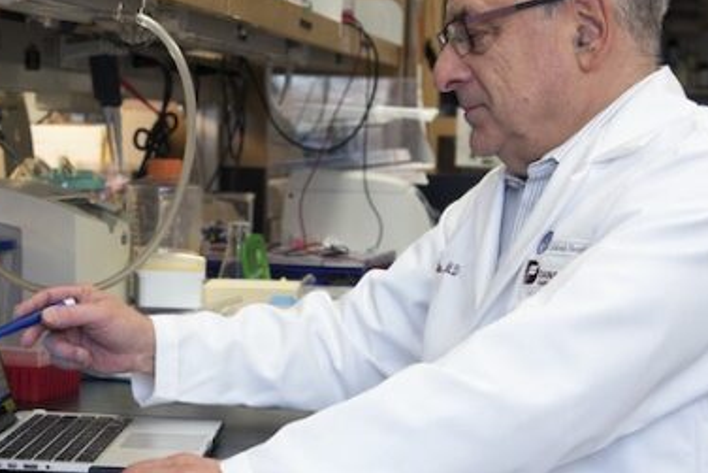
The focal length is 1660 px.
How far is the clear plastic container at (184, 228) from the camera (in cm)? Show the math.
Endpoints: (125, 215), (203, 215)
Real size ≈ 15.5 cm
Size in pixels = 203 - 125 = 78 px
Distance from the camera = focal length · real size / size in pixels = 1660 · 15.5 / 78 = 329.9 cm
